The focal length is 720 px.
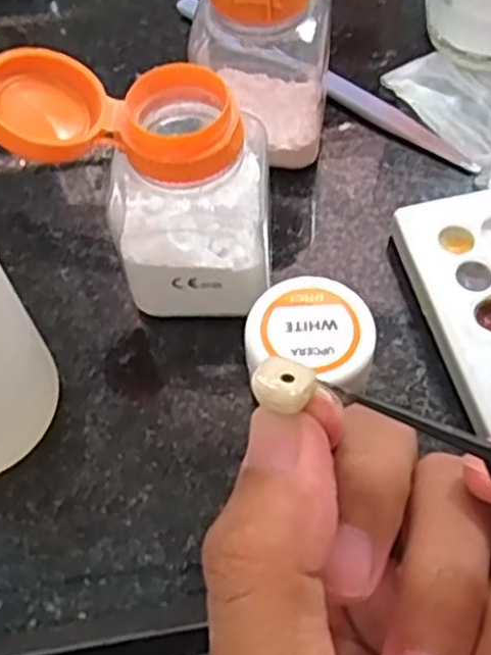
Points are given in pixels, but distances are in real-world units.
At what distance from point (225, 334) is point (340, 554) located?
92 mm

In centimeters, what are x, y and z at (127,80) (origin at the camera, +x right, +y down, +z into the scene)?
(-4.5, -9.4, 26.9)

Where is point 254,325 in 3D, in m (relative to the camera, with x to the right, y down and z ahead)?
(0.002, 0.000, 0.184)

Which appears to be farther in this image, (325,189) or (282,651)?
(325,189)

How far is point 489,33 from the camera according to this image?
0.818 feet

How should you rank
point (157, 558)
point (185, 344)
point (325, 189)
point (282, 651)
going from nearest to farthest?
point (282, 651) < point (157, 558) < point (185, 344) < point (325, 189)

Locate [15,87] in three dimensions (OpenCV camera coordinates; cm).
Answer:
(-5.5, -5.8, 17.1)

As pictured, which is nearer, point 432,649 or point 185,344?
point 432,649

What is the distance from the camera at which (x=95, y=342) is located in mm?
216

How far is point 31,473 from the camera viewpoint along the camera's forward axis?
0.647ft

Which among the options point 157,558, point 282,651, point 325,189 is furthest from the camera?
point 325,189

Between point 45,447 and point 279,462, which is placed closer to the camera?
point 279,462

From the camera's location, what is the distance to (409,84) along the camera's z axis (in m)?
0.260

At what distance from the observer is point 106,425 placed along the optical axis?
0.665ft

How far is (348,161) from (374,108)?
0.025 meters

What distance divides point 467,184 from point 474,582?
0.146 meters

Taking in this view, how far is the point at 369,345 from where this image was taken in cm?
17.9

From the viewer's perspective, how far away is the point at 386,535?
0.443 feet

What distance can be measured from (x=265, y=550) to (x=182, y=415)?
0.297ft

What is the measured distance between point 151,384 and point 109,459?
0.024 m

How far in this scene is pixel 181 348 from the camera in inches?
8.41

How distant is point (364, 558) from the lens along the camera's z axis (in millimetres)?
133

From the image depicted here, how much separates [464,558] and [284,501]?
3.7 cm
